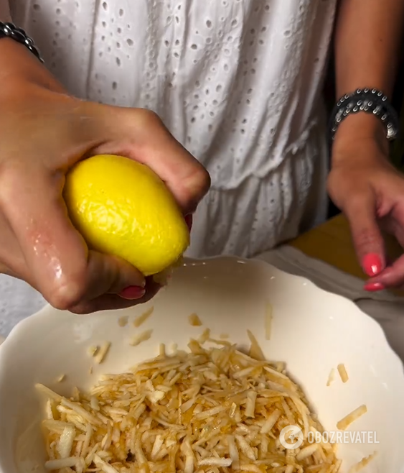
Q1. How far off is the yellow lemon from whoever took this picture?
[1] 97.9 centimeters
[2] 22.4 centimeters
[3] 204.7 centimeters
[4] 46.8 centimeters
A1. [4]

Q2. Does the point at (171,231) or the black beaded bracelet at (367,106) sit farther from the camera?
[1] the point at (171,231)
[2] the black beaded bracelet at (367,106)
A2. [2]

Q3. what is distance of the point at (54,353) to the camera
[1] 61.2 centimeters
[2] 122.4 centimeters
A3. [1]

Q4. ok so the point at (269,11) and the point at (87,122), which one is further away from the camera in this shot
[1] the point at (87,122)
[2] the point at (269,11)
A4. [2]

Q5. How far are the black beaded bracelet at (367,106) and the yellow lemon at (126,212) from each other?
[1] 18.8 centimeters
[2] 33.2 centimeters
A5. [2]

